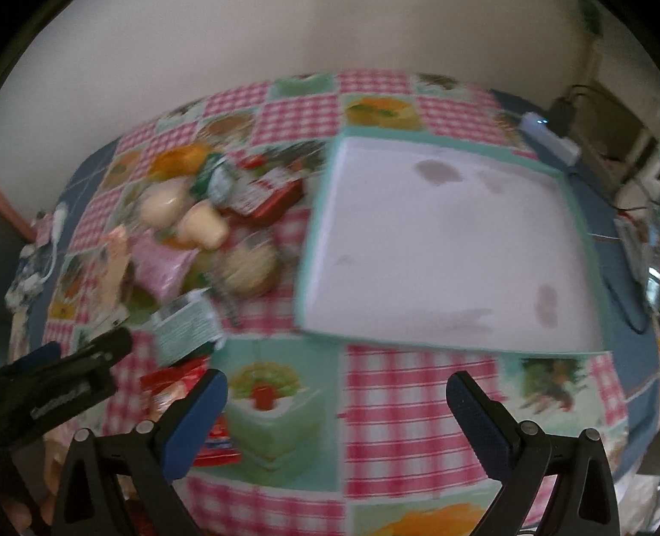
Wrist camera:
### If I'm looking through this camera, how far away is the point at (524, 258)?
20.2 centimetres

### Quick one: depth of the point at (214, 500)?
12.1 centimetres

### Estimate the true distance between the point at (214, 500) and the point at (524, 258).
33.6 centimetres

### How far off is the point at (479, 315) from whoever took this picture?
18.3 centimetres

